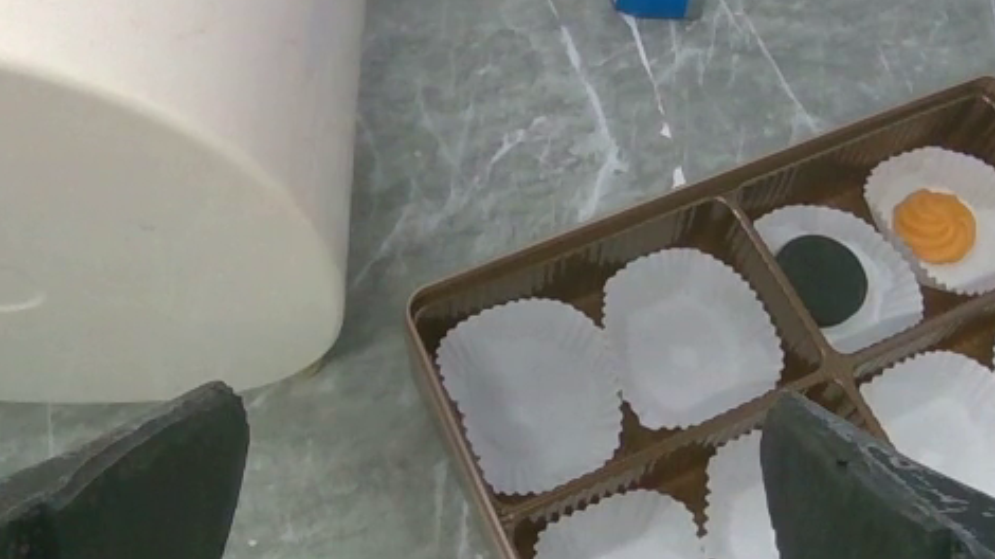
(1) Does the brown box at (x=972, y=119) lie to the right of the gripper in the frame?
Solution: yes
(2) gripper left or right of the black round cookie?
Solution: left
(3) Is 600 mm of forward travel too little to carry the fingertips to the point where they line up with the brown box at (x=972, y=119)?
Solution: no
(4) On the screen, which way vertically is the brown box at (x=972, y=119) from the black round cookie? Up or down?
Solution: up
